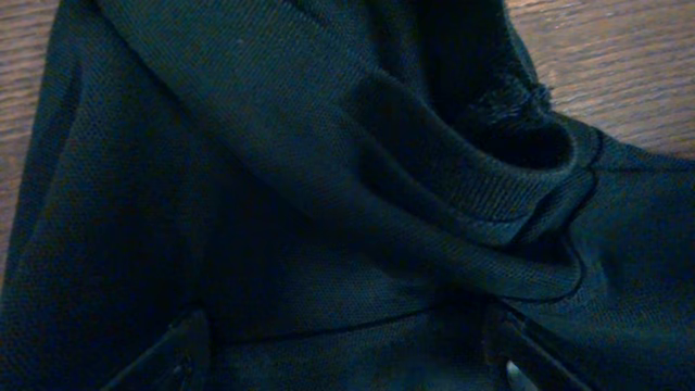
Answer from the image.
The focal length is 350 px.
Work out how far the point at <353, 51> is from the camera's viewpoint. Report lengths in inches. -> The camera is 3.6in from the point at <353, 51>.
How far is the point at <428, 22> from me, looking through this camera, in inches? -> Looks like 3.6in.
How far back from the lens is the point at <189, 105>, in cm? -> I'd say 8.9cm.
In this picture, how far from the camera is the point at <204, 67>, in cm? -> 8.6cm.
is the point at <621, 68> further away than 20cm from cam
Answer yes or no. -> no
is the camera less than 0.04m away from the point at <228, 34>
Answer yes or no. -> no
